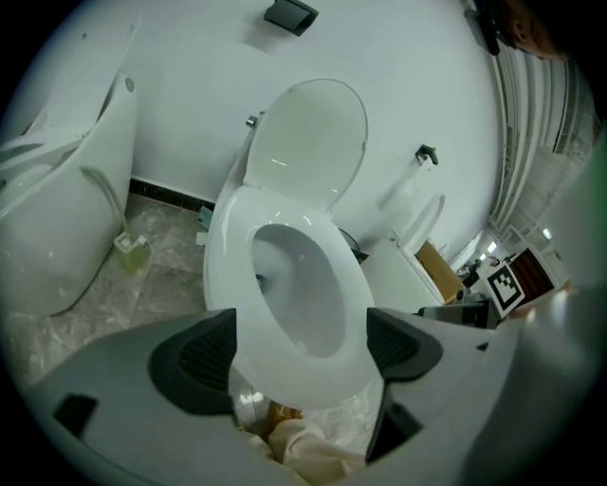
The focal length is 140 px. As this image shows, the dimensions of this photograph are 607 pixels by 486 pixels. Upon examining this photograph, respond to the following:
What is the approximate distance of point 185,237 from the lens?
0.562 m

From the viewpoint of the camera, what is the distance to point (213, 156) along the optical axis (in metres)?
0.543

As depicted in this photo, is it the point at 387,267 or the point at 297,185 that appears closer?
the point at 297,185

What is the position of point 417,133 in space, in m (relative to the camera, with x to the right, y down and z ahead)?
(0.732, -0.698, 0.637)

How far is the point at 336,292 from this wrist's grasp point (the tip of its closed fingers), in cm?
22.2

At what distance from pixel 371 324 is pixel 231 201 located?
0.282 metres

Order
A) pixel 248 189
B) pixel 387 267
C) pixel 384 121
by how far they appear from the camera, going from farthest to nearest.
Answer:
1. pixel 387 267
2. pixel 384 121
3. pixel 248 189

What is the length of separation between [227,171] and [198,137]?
209mm

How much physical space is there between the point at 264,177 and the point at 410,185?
3.068 ft

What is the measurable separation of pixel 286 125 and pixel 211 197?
0.580 m

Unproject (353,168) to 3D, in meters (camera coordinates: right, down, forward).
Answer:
(0.172, -0.254, 0.449)

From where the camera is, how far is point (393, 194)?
3.143 ft

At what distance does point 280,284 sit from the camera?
471mm

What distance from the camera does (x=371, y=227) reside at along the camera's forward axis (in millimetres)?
1165

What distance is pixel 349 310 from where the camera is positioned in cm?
27.0

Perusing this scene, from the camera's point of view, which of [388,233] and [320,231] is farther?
[388,233]

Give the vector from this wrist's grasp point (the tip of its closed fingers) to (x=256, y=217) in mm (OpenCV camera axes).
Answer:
(-105, -103, 175)

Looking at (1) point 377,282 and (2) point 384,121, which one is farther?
(1) point 377,282

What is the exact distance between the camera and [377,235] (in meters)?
1.273

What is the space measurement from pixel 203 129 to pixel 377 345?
2.719ft

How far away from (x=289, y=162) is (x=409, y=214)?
1306 millimetres

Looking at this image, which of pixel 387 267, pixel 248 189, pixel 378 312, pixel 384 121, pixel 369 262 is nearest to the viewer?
pixel 378 312

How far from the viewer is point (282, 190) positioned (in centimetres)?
41.8

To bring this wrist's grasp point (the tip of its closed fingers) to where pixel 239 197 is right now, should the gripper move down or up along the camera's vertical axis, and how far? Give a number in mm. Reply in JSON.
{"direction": "up", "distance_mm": 142}

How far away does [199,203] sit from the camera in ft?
2.195

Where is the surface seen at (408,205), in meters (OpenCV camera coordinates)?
(0.925, -0.323, 1.081)

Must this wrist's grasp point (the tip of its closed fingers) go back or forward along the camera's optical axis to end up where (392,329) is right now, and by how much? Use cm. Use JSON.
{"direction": "back", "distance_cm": 3.8}
